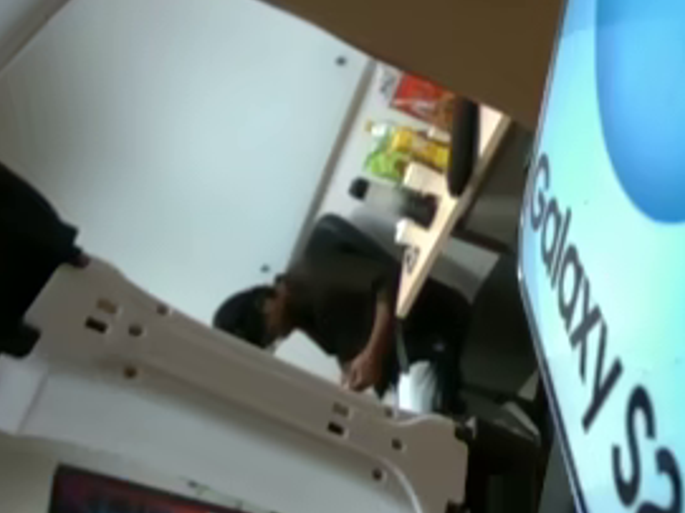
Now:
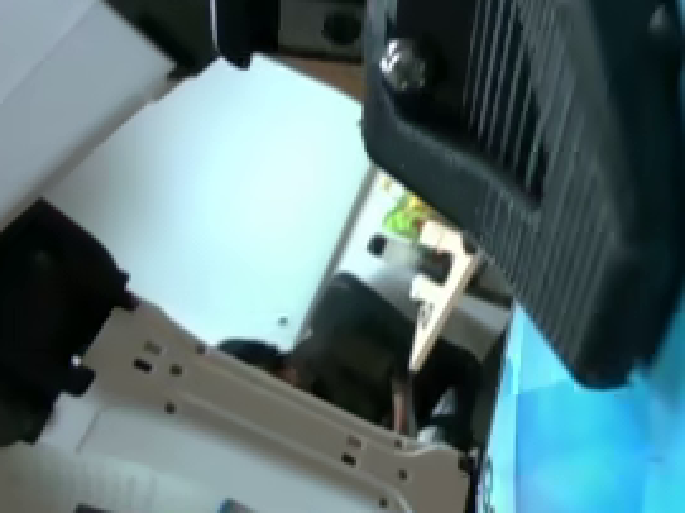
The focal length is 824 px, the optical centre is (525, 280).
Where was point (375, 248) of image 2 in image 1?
[357, 192]
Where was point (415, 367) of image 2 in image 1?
[402, 312]
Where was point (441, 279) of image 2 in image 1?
[426, 223]
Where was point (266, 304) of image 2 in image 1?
[244, 254]
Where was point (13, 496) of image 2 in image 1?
out of view
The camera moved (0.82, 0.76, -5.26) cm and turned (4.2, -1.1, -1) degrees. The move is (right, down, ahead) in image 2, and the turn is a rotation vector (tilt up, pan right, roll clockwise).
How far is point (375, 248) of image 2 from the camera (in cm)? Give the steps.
Same point in image 1: (357, 192)
Lens distortion: small
With the camera's turn undone = (357, 192) rotated by (-4.2, 1.1, 1) degrees = (375, 250)
Disparity in y = 250 − 248 = 2 px, too small to triangulate
Estimated depth ≈ 260.2 cm
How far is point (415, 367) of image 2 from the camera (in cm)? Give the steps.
Same point in image 1: (402, 312)
Lens distortion: small
With the camera's turn undone = (402, 312) rotated by (-4.2, 1.1, 1) degrees = (416, 371)
Disparity in y = 371 − 367 = 4 px, too small to triangulate
Estimated depth ≈ 257.9 cm
